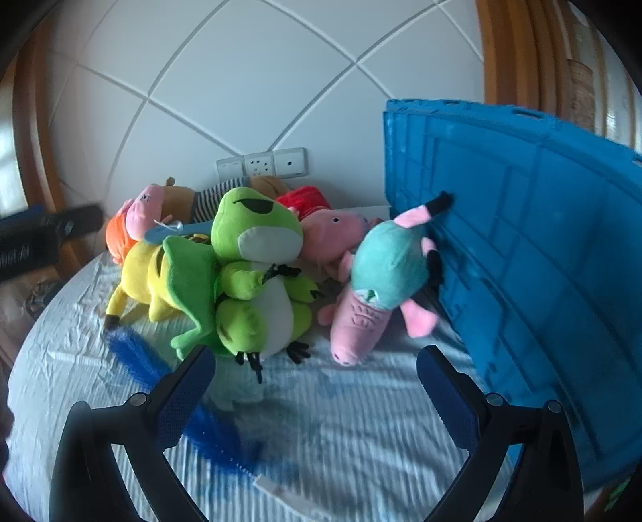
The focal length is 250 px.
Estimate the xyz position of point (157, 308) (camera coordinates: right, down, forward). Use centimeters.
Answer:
(-26.7, 5.8, 35.2)

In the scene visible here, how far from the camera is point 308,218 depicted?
365 mm

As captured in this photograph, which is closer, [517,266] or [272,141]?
[517,266]

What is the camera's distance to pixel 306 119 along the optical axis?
1.898 feet

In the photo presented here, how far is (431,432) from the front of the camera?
214 millimetres

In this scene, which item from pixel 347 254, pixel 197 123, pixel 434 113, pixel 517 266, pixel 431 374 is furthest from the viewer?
pixel 197 123

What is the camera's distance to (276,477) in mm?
189

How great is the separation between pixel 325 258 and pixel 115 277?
0.56 m

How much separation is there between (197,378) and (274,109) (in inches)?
26.40

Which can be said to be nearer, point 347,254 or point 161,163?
point 347,254

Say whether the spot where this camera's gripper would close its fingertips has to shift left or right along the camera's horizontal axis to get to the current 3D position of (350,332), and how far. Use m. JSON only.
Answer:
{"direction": "right", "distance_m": 0.037}

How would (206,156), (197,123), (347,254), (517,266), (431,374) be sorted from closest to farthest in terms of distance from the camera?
1. (431,374)
2. (517,266)
3. (347,254)
4. (197,123)
5. (206,156)

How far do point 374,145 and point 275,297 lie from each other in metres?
0.59

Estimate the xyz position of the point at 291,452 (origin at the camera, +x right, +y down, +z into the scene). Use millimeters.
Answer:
(-27, 190, 213)

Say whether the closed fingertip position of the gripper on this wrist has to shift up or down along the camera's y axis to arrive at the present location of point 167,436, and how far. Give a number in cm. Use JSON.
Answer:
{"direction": "down", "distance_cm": 1.9}

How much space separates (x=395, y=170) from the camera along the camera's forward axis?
380mm

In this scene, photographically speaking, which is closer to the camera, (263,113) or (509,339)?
(509,339)

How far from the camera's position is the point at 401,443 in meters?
0.21

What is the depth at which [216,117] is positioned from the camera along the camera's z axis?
1.749 feet

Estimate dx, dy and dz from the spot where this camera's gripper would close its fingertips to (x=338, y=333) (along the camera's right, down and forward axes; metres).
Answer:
(0.024, 0.031, 0.144)

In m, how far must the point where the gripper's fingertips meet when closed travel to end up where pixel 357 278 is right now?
0.16

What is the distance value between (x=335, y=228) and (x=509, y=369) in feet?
0.91

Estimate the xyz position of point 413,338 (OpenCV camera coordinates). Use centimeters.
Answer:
(13.6, 9.0, 32.0)

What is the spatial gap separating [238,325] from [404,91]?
2.429 ft

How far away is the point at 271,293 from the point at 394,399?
19.0 centimetres

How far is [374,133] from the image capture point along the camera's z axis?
0.62 m

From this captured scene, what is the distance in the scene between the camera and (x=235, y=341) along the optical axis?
0.766 feet
